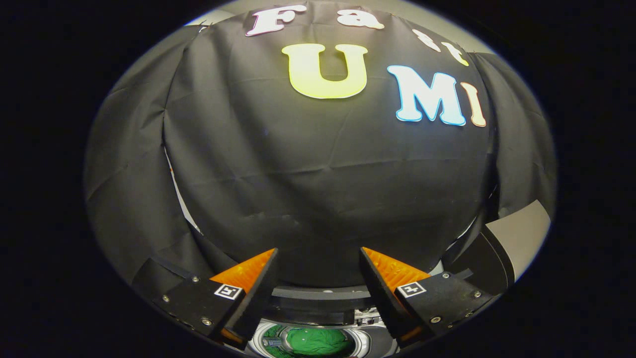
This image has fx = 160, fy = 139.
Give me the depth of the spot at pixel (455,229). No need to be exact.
About 693 mm
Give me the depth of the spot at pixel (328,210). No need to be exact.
About 622 mm
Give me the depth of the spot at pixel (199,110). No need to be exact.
About 371 mm
